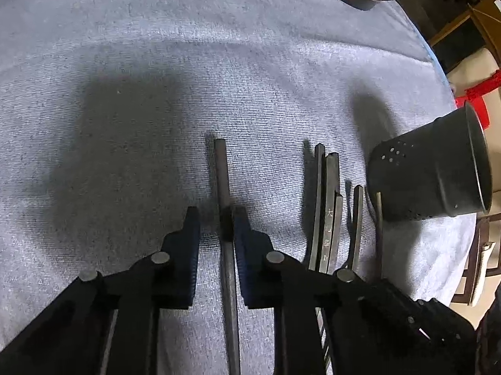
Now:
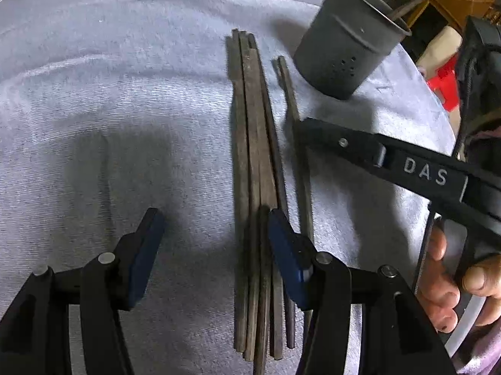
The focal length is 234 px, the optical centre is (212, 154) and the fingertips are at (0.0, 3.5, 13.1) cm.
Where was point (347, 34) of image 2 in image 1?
[435, 191]
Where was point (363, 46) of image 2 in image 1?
[443, 209]
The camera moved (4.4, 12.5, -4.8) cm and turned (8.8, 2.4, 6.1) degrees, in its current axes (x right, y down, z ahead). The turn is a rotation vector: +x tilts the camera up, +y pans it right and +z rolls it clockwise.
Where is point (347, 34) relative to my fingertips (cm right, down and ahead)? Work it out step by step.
Match in image 1: (435, 191)
Lens distortion: too large to triangulate
Depth by eye ≈ 14.6 cm
Right of the camera ≈ 10.8 cm
Down from the camera ≈ -9.6 cm
From the fingertips = (right, down, depth) - fingertips = (10.8, -9.6, 14.6) - (0.0, 3.5, 13.1) = (10.8, -13.1, 1.5) cm
Would closing now pinch that exact spot? no
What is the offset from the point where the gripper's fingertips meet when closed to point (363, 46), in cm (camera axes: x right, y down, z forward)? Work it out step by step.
Match in image 1: (443, 209)
Lens distortion: too large to triangulate
Depth by eye ≈ 14.3 cm
Right of the camera ≈ 12.1 cm
Down from the camera ≈ -8.7 cm
From the fingertips = (right, down, depth) - fingertips = (12.1, -8.7, 14.3) - (0.0, 3.5, 13.1) = (12.1, -12.2, 1.2) cm
Would closing now pinch that exact spot? no
